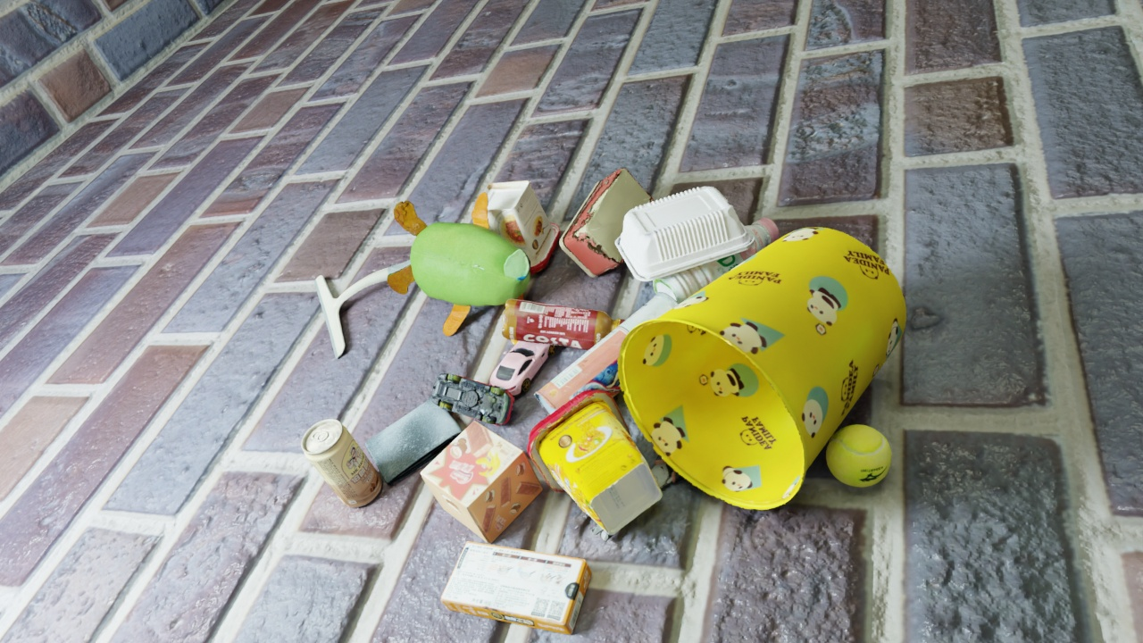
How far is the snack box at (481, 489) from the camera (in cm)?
97.7
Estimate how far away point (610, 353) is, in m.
1.018
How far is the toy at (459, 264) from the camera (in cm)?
125.1
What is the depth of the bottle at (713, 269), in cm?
115.8
